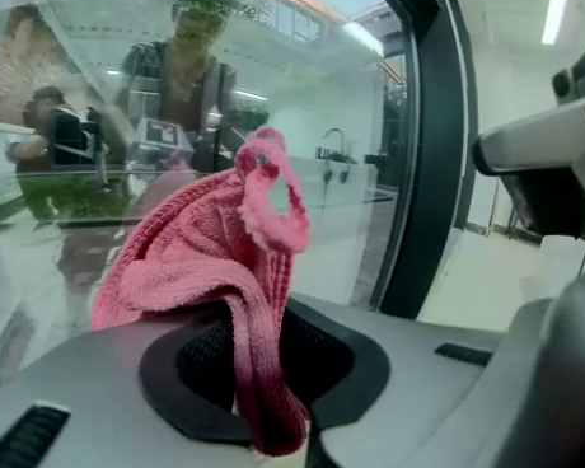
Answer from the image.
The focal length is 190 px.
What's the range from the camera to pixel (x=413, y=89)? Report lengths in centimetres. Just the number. 32.0
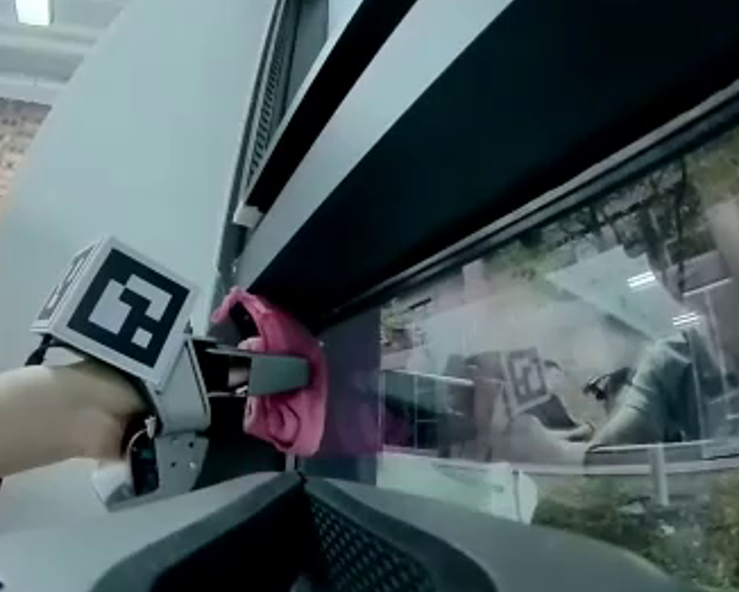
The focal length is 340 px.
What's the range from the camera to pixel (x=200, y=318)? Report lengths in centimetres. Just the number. 31.8
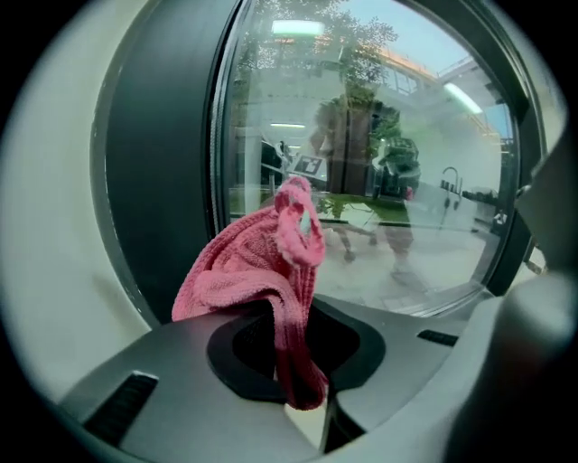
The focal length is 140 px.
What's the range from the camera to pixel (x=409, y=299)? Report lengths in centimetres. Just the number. 51.6
